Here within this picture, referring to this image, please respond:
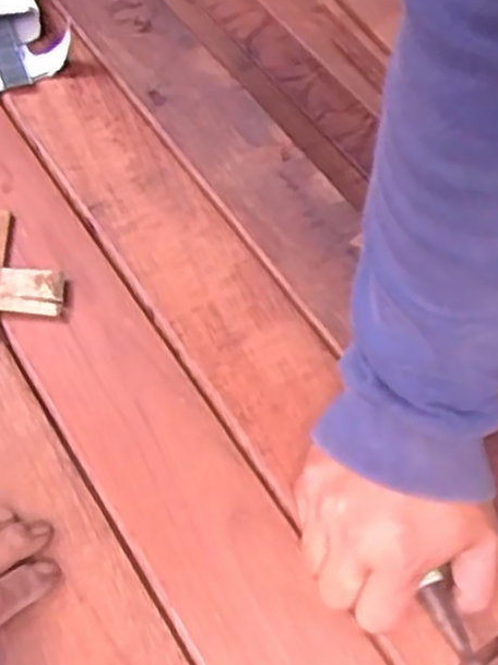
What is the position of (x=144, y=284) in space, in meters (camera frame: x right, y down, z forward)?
(-0.073, -0.034, 0.574)

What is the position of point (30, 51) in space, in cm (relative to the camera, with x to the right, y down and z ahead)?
(-17.9, -23.0, 66.2)

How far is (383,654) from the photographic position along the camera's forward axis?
47.5cm

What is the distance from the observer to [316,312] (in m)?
0.582

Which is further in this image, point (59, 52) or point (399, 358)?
point (59, 52)

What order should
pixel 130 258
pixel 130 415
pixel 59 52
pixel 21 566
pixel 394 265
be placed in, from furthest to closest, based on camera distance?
1. pixel 59 52
2. pixel 130 258
3. pixel 130 415
4. pixel 21 566
5. pixel 394 265

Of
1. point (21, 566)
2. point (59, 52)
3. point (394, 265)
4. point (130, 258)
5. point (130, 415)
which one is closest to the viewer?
point (394, 265)

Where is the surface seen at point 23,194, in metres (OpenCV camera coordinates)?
(-0.166, -0.101, 0.598)

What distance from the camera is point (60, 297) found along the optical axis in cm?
55.4

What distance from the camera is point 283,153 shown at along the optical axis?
64.9 centimetres

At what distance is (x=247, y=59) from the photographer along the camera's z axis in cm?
129.0

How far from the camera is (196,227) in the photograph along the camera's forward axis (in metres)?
0.604

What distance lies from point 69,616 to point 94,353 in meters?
0.166

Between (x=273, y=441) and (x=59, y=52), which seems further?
(x=59, y=52)

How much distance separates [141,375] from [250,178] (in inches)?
7.33

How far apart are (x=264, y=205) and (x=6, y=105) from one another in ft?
0.720

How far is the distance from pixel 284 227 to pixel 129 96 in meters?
0.175

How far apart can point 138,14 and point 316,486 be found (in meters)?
0.448

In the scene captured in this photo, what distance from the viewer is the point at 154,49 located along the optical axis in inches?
27.02

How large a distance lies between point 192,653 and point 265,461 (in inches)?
4.76

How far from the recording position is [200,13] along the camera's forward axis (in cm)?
132.0

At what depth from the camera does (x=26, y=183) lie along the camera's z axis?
60.2cm
